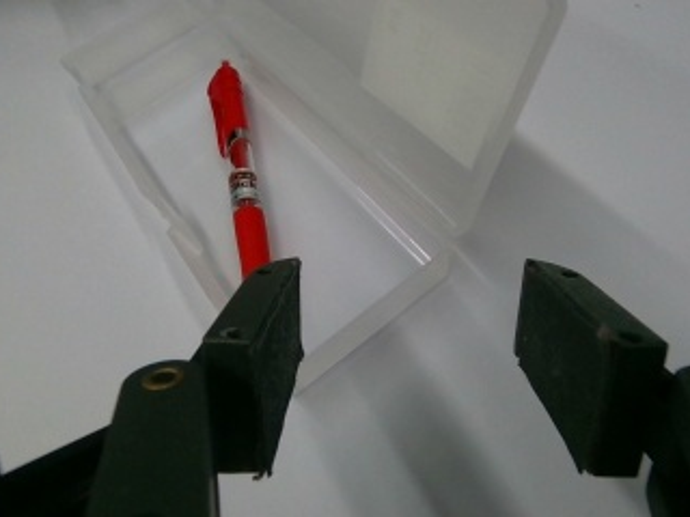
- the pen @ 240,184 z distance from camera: 18.5 cm
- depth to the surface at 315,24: 24.1 cm
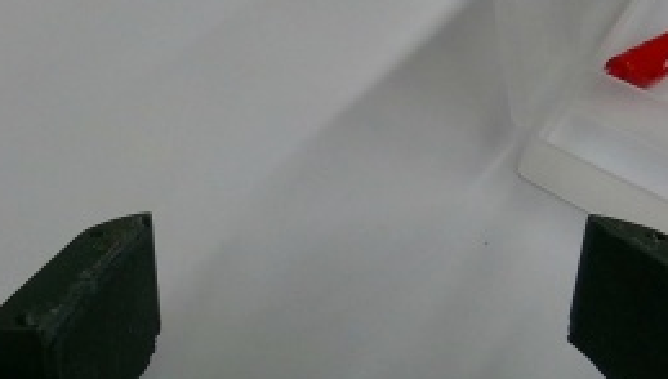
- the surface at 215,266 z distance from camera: 17.1 cm
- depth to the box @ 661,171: 19.7 cm
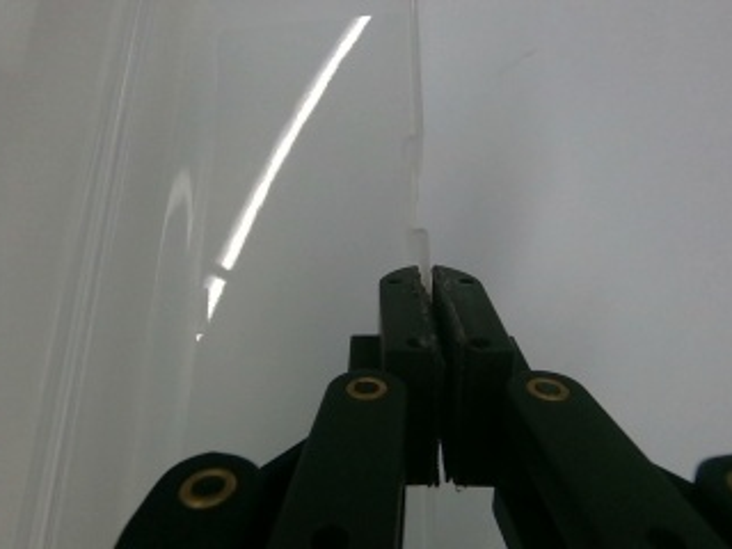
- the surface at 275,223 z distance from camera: 18.2 cm
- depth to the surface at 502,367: 7.5 cm
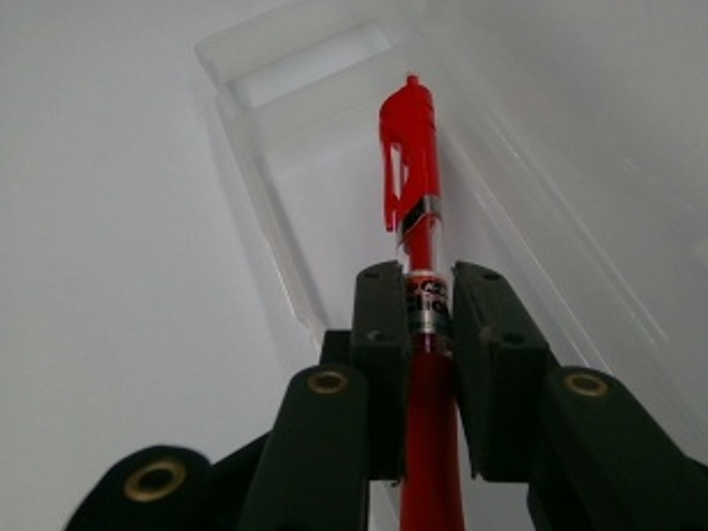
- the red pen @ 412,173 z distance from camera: 11.1 cm
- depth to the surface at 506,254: 14.7 cm
